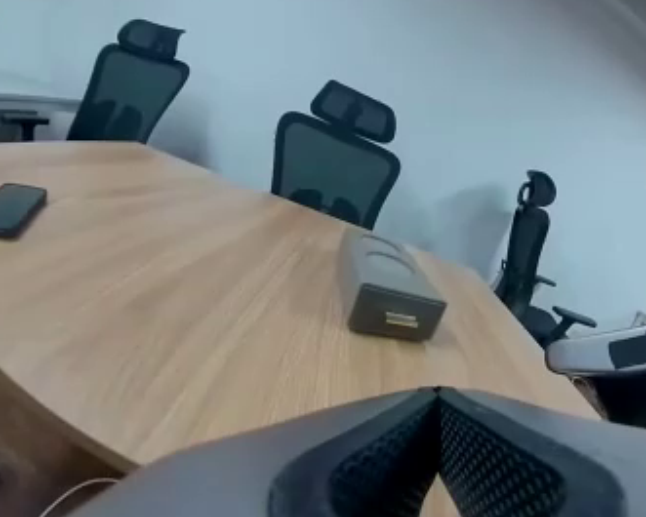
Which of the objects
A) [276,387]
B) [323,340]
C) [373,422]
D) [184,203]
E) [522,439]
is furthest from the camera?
[184,203]

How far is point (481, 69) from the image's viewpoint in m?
1.29

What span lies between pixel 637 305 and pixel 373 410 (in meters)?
2.73

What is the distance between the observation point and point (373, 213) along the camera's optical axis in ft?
4.07

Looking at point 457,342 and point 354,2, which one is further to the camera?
point 354,2

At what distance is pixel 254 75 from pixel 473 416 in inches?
74.17

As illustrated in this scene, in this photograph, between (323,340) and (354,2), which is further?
(354,2)

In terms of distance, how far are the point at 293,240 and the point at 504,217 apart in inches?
56.93

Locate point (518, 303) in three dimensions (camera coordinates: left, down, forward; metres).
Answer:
(-0.906, 0.229, 1.177)

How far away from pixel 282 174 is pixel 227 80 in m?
0.93

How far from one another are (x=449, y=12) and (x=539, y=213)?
1255 millimetres

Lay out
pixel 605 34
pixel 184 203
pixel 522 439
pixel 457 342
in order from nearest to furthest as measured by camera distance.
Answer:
1. pixel 522 439
2. pixel 457 342
3. pixel 184 203
4. pixel 605 34

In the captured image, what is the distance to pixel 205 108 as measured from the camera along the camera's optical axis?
165.8cm

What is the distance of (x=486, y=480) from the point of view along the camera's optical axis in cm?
6.2

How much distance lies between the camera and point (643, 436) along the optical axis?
1.49 inches

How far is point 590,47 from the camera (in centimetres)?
105.3

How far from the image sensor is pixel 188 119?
1690 mm

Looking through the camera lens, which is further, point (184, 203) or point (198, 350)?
point (184, 203)

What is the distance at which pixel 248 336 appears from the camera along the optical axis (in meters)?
0.30

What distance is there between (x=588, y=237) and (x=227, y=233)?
2.05m

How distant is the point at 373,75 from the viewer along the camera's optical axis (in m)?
1.44

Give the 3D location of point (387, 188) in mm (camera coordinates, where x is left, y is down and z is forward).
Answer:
(-267, -306, 1234)

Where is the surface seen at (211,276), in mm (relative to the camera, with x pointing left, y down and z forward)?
(140, 22, 387)
